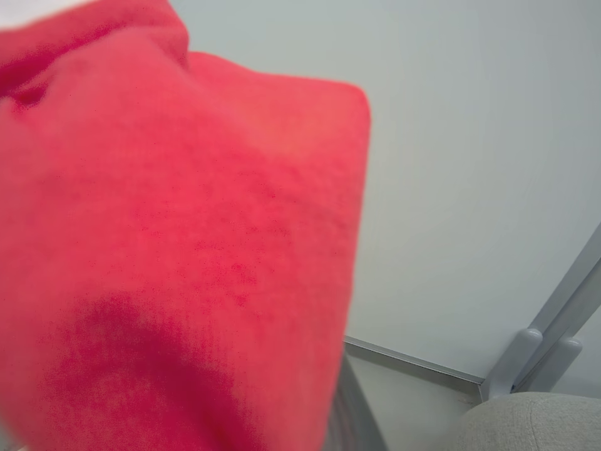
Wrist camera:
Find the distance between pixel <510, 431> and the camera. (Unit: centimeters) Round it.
About 33 cm from the camera.
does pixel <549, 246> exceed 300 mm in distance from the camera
yep
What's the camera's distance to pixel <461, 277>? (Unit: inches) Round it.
Approximately 23 in.
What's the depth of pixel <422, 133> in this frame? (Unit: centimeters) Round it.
Maybe 50 cm.
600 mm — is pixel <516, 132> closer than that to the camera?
yep
